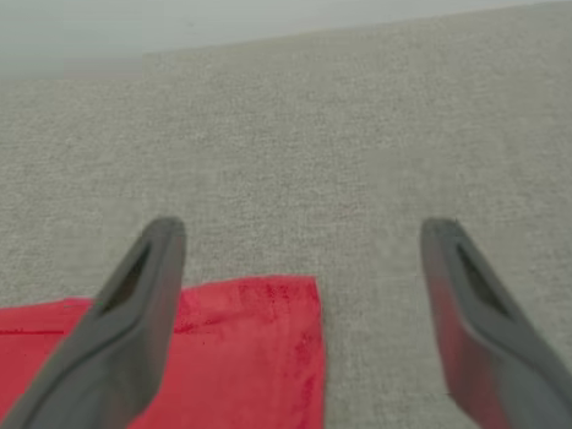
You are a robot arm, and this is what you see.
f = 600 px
pixel 543,244 depth from viewpoint (meters) ... 0.226
far object pixel 528,281 vs pixel 530,21 ... pixel 530,21
pixel 49,10 distance from viewpoint (meters) ... 0.561
pixel 34,326 or pixel 123,139 farther away ... pixel 123,139
camera range to pixel 274,341 (meters) ... 0.207
